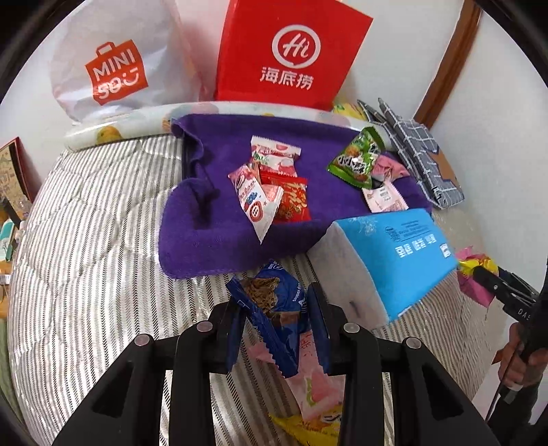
- the surface at (271, 406)/the surface at (176, 96) closer to camera: the surface at (271, 406)
- lens-to-surface at (290, 88) distance: 31.3 cm
- depth excess of the surface at (191, 162) over the surface at (244, 238): 5.3 cm
- measured distance the surface at (191, 162) to the surface at (290, 88): 24.2 cm
- the surface at (228, 195) z distance from camera: 21.4 cm
- Distance (the surface at (271, 406), the surface at (176, 96)): 38.6 cm
- the surface at (303, 392) depth value: 10.0 cm
